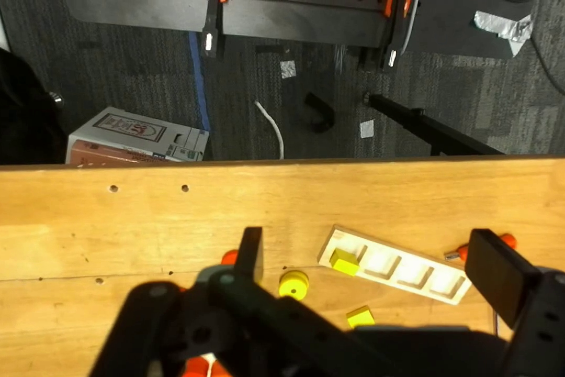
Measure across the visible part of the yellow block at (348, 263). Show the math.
Actual span: about 3.8 cm
Edge pixels: (330, 256), (359, 268)
Span in the image = sqrt((359 - 330)^2 + (268 - 256)^2) = 31 px
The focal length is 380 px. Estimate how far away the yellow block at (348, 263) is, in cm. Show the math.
Distance from the camera = focal length * actual span / span in the image = 380 * 3.8 / 31 = 46.6 cm
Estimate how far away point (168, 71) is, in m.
1.20
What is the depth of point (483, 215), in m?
0.49
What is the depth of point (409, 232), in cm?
49.5
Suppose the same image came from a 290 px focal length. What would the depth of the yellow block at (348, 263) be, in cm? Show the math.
Distance from the camera = focal length * actual span / span in the image = 290 * 3.8 / 31 = 35.5 cm
